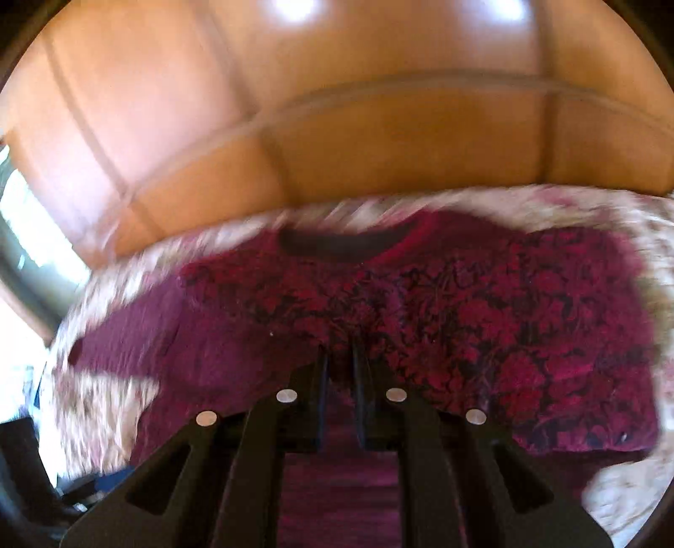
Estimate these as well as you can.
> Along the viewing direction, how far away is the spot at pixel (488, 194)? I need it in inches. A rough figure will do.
Close to 10 in.
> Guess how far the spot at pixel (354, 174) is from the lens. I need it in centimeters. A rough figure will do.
About 34 cm from the camera.
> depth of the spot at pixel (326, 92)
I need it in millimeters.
Roughly 248 mm.
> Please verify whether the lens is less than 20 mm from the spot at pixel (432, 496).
No.
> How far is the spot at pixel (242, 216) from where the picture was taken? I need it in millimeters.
It's 439 mm away.
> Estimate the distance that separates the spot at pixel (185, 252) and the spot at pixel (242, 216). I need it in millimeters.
Approximately 123 mm.
